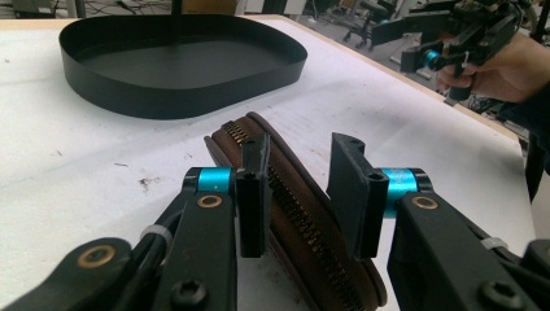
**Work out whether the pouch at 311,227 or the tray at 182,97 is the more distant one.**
tray

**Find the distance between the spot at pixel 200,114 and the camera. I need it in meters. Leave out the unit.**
0.258

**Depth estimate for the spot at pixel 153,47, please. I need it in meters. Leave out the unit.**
0.335

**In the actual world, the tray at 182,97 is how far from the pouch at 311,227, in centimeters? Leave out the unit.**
17.2

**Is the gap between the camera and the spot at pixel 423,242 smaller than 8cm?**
Yes.

